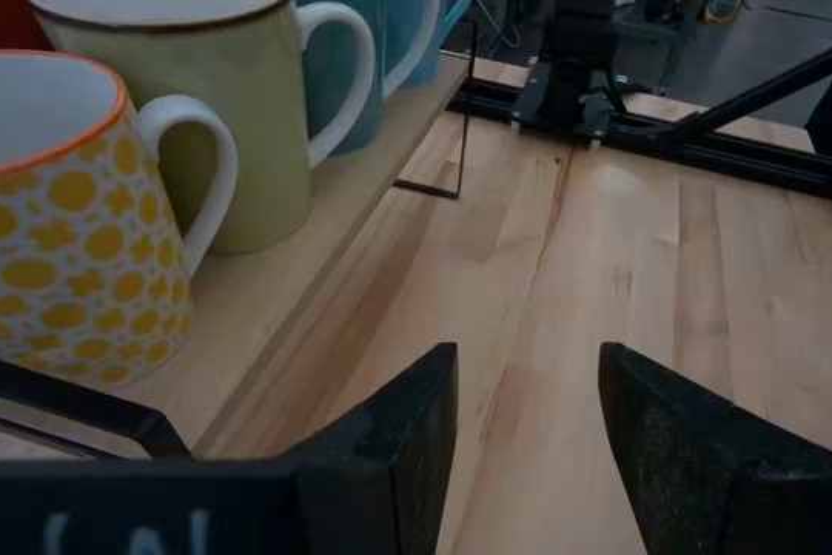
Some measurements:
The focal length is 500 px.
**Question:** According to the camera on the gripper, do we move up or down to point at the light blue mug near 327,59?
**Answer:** up

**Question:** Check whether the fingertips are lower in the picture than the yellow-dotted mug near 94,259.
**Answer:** yes

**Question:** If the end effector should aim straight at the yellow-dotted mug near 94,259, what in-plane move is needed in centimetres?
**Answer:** 13.8 cm left, 0.8 cm up

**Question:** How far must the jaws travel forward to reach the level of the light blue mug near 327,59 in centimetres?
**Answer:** 18.8 cm

